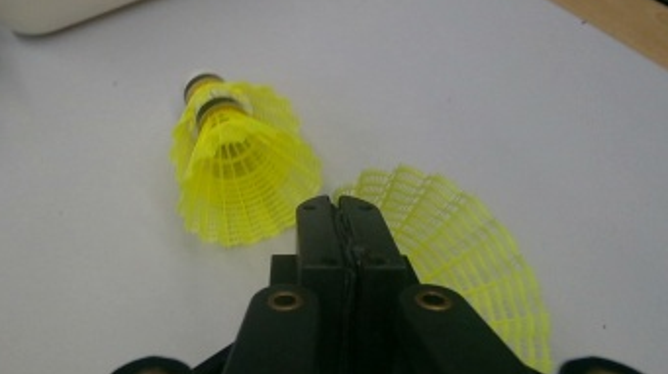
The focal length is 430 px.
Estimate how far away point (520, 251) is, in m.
0.200
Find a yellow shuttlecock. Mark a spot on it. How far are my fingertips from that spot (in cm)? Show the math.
Where the fingertips would meet: at (332, 228), depth ~ 11.2 cm
Yellow shuttlecock: at (245, 161), depth ~ 22.1 cm
Ahead = object depth - fingertip depth = 22.1 - 11.2 = 10.9 cm
Right of the fingertips ~ -3.6 cm
Down from the fingertips ~ -2.8 cm
Straight-line distance = sqrt(ahead**2 + right**2 + down**2) = sqrt(10.9**2 + (-3.6)**2 + (-2.8)**2) = 11.8 cm
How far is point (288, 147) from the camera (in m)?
0.202
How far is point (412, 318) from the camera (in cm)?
6.8
